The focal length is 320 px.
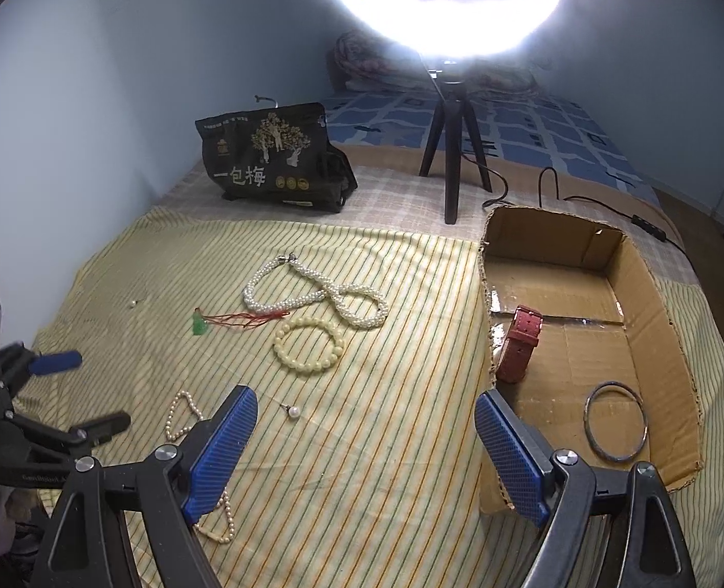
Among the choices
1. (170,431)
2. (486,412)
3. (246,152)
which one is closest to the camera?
(486,412)

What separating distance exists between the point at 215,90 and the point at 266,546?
814 mm

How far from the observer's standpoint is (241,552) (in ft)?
0.503

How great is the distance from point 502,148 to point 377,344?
0.541 metres

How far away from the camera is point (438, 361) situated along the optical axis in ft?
0.802

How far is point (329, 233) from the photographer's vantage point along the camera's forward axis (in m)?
0.370

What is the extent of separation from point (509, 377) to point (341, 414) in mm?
125

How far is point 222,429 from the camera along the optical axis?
81 millimetres

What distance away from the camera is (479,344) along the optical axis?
9.87 inches

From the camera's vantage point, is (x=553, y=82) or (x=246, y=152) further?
(x=553, y=82)

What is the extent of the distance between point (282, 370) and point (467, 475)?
0.553ft

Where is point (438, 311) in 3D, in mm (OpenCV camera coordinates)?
(69, 16, 278)

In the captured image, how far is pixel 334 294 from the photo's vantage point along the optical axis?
0.293m

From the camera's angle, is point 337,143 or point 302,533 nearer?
point 302,533

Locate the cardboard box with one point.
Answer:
[663, 314]

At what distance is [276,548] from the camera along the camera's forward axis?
0.513 feet

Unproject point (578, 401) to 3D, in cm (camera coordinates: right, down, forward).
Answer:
(17.2, 8.4, 19.7)

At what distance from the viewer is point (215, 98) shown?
573mm
